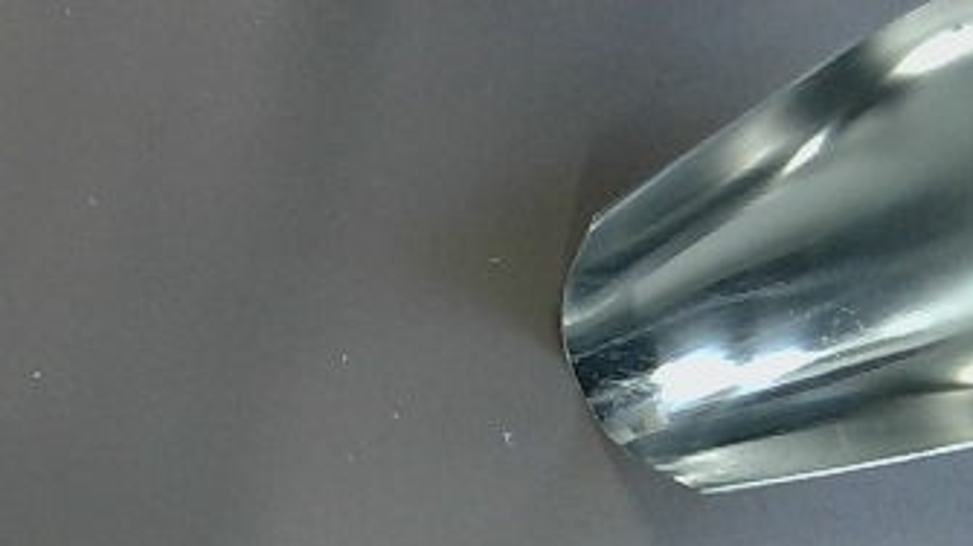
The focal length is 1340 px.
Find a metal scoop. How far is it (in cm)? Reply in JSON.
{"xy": [913, 233], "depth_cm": 30.2}
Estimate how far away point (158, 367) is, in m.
0.326
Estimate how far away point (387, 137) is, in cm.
32.7
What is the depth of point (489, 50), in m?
0.327
